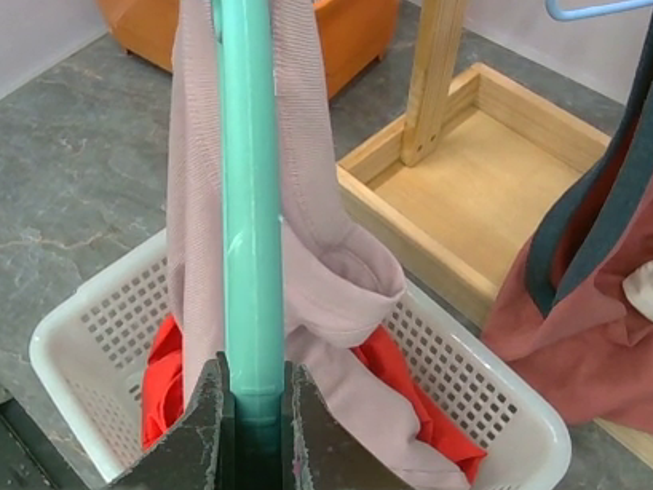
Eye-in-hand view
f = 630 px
Between the point at (441, 138) and the point at (237, 278), the one that lies farther from the camera is the point at (441, 138).
Along the camera's viewing axis, the point at (130, 374) is 55 cm out.
The 3D distance between the point at (130, 374) and the point at (259, 208) comes to 48 cm.
